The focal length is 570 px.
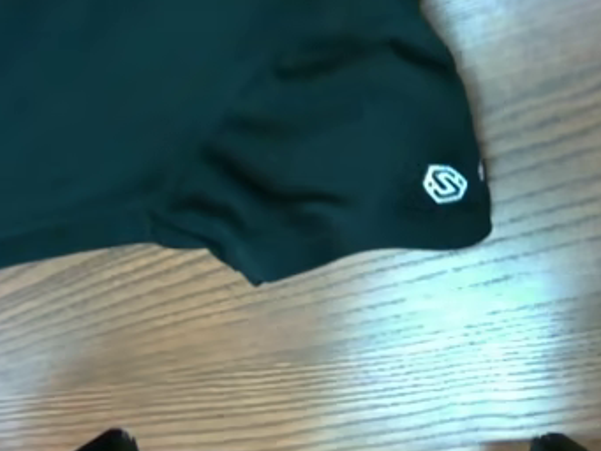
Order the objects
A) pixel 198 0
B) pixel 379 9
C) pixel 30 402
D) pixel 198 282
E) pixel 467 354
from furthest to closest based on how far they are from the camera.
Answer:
pixel 30 402 → pixel 198 282 → pixel 467 354 → pixel 198 0 → pixel 379 9

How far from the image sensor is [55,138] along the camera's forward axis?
312 millimetres

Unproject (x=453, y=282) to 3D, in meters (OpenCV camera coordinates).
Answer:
(0.076, 0.028, 0.277)

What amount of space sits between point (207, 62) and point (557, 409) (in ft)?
0.806

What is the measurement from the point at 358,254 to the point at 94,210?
149 millimetres

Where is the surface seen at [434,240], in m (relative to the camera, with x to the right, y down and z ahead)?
(0.062, 0.007, 0.259)

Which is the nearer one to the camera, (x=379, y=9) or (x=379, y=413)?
(x=379, y=9)

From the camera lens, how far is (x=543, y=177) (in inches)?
9.74

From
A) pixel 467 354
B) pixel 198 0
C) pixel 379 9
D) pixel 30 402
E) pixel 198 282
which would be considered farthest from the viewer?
pixel 30 402

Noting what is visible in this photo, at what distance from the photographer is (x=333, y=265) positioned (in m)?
0.293

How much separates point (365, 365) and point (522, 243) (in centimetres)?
10.8

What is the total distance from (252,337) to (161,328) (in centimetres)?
5.8

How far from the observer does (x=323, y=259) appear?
27.3 centimetres

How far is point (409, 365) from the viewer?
0.987 ft

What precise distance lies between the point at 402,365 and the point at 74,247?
198mm

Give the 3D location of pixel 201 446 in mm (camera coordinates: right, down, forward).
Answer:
(-63, 144, 368)

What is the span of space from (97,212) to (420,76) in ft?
0.622

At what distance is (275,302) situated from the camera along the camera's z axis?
1.024 feet

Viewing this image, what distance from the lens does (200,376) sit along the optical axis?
347mm

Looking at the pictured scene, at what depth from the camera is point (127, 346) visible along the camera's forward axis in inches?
13.97

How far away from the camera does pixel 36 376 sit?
1.278 ft

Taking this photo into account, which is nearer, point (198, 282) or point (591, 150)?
point (591, 150)

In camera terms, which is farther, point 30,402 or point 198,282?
point 30,402
